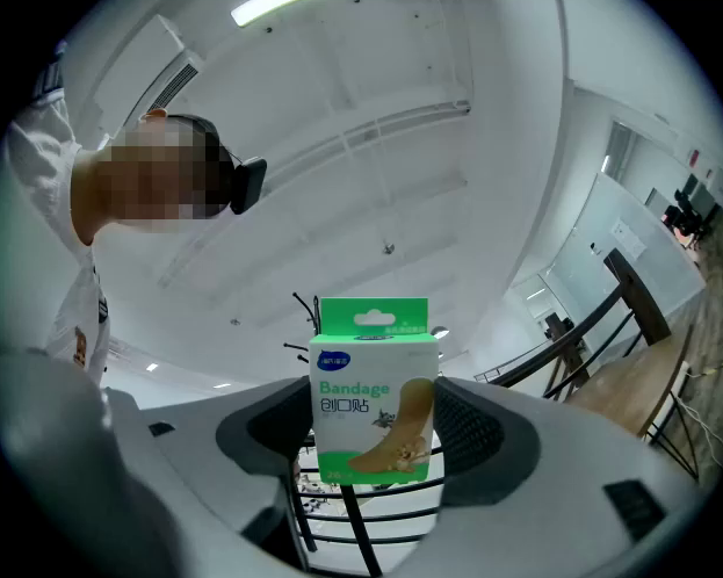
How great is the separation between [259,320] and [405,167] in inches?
203.77

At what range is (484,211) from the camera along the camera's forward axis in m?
2.653

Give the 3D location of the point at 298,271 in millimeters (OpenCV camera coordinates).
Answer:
(-1387, -399, 3767)

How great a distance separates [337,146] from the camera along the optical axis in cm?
200.4

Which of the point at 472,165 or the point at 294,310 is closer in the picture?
the point at 472,165

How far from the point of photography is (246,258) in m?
3.147

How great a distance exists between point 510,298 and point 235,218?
18.748ft

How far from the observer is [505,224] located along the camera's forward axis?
2.287m

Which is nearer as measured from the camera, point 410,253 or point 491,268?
point 491,268

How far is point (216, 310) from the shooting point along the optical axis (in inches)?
153.48

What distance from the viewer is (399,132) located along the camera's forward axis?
6.242 feet

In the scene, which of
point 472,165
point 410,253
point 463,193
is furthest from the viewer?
point 410,253

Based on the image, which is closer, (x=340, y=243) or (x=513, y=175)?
(x=513, y=175)

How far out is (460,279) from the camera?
500.1 centimetres

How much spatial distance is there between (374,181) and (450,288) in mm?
4286

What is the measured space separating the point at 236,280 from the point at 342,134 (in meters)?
3.513

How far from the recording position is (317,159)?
2088 millimetres

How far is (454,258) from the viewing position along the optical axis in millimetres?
4514

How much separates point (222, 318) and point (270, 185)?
399.6 centimetres

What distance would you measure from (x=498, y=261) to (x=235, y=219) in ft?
15.604

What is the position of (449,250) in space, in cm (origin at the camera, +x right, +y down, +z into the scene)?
(230.5, -102.9, 424.5)

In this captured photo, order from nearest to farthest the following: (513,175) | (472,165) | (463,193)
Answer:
(513,175) → (472,165) → (463,193)

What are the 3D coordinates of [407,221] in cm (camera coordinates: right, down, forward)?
(93.8, -138.7, 337.7)
